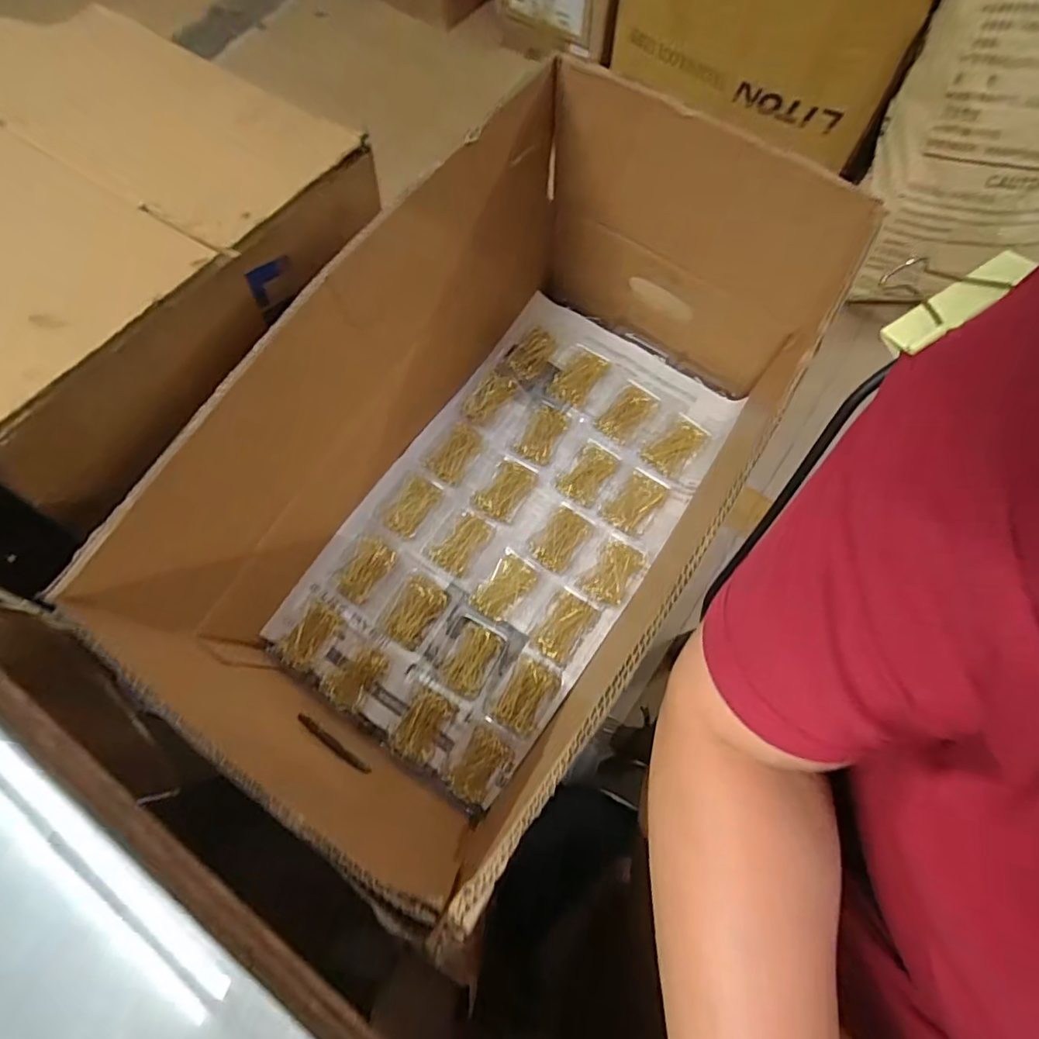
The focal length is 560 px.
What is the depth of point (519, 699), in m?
0.57
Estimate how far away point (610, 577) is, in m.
0.61
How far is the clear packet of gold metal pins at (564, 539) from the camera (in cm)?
64.0
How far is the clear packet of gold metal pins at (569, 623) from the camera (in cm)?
60.2
